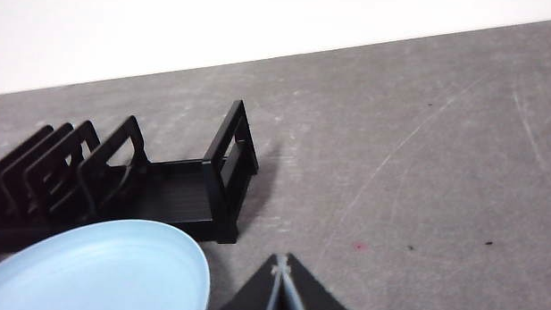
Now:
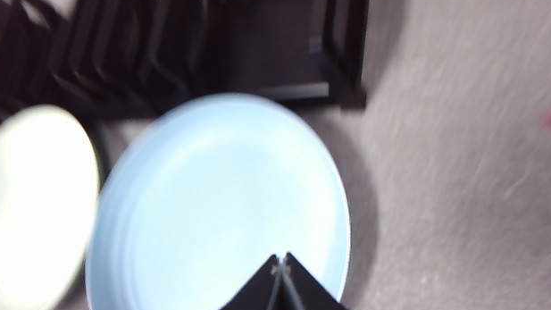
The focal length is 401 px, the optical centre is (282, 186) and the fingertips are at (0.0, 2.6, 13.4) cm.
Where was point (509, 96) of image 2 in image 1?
[332, 235]
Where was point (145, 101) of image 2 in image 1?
[48, 225]
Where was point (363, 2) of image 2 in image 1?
[243, 185]
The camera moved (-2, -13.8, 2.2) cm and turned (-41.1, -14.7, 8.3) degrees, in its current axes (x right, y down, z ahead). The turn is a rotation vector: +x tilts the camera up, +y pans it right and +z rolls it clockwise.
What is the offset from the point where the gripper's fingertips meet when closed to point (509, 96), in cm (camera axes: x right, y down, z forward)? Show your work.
Match in image 1: (332, 235)
Lens distortion: small
Corrected for the turn = (332, 235) rotated by (41.1, 14.7, -8.3) degrees = (454, -117)
Parallax in y = -117 - 96 = -213 px
Pixels from centre = -117 - 186 = -303 px
Depth = (focal length * move down - pixels from centre * move ahead) / parallax = (401 * (-13.8) - (-303) * 2.2) / (-213) = (-5533.8 - (-666.6)) / (-213) = -4867.2 / (-213) = 22.9 cm
Right of the camera = (x - centre x) * depth / focal length = (509 - 282) * 22.9 / 401 = 13.0 cm
Down from the camera = (y - centre y) * depth / focal length = (96 - 186) * 22.9 / 401 = -5.1 cm
From the fingertips = (right, down, depth) - fingertips = (13.0, -5.1, 22.9) - (0.0, 2.6, 13.4) = (13.0, -7.7, 9.5) cm
If I closed now, would that point be between the fingertips? no
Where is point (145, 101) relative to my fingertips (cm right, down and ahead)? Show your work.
Match in image 1: (48, 225)
Lens distortion: small
Corrected for the turn = (48, 225) rotated by (41.1, 14.7, -8.3) degrees = (132, -54)
Parallax in y = -54 - 101 = -155 px
Pixels from centre = -54 - 186 = -240 px
Depth = (focal length * move down - pixels from centre * move ahead) / parallax = (401 * (-13.8) - (-240) * 2.2) / (-155) = (-5533.8 - (-528)) / (-155) = -5005.8 / (-155) = 32.3 cm
Right of the camera = (x - centre x) * depth / focal length = (145 - 282) * 32.3 / 401 = -11.0 cm
Down from the camera = (y - centre y) * depth / focal length = (101 - 186) * 32.3 / 401 = -6.8 cm
From the fingertips = (right, down, depth) - fingertips = (-11.0, -6.8, 32.3) - (0.0, 2.6, 13.4) = (-11.0, -9.4, 18.9) cm
If I closed now, would that point be between the fingertips? no
